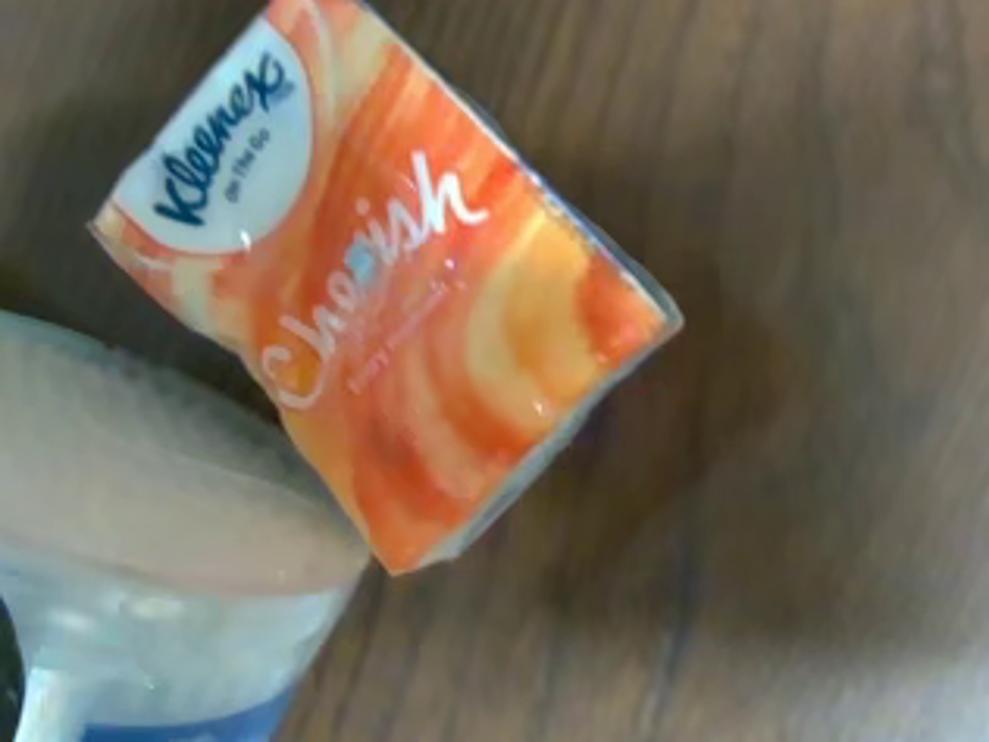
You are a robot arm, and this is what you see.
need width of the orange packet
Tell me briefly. Close to 1.9 inches.
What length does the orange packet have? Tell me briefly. Looks like 2.8 inches.
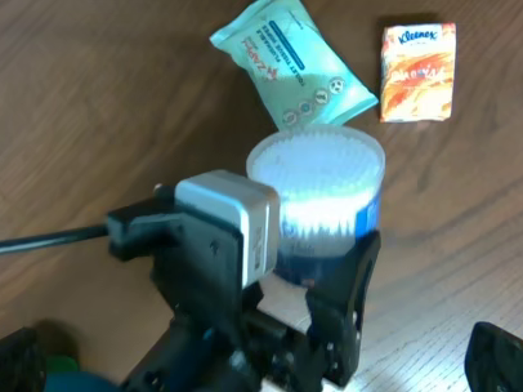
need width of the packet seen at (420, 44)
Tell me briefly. Close to 2.1 inches.
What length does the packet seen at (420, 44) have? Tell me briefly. Looks like 2.9 inches.
